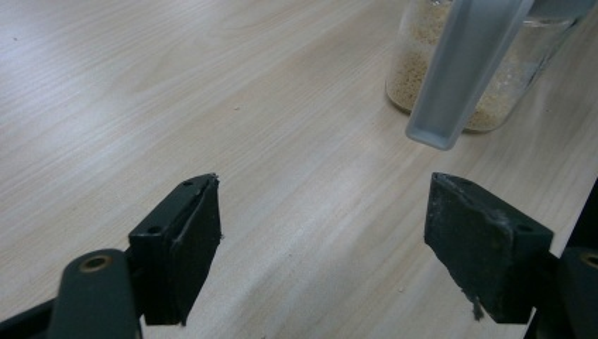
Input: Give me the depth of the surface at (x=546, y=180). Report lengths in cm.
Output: Somewhere near 15.8 cm.
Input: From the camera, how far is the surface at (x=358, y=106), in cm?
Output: About 19.3 cm.
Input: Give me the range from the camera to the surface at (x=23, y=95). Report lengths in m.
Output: Maybe 0.206 m.
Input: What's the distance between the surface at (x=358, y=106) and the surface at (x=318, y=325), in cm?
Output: The distance is about 12.7 cm.
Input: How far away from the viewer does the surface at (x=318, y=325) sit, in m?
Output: Maybe 0.123 m.
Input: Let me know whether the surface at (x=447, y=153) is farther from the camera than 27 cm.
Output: no
